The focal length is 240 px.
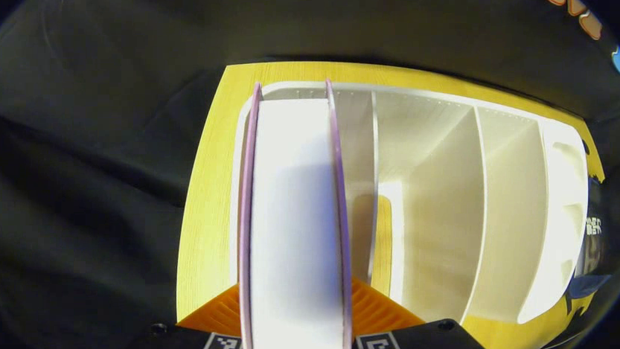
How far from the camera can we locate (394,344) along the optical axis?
57mm

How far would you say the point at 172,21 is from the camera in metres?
0.209

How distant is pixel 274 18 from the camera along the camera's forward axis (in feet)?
0.775

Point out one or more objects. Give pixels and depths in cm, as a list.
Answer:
- book (293, 239): 8.2 cm

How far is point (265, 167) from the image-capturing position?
0.091 metres

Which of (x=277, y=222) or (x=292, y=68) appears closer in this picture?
(x=277, y=222)

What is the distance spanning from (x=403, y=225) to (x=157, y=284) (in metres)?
0.551

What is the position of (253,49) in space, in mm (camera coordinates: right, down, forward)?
(-78, -203, 289)

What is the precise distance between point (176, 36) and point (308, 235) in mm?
338

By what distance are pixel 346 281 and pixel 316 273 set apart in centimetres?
1.1

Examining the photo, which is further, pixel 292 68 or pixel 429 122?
pixel 292 68

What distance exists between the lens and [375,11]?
0.221m

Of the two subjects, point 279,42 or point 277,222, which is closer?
point 277,222

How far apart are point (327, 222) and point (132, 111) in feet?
1.322

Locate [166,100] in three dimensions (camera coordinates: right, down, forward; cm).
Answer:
(-24.6, -14.6, 33.8)

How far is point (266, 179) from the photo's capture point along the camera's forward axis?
8.9cm

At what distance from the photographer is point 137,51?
0.230m

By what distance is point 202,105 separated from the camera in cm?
38.3
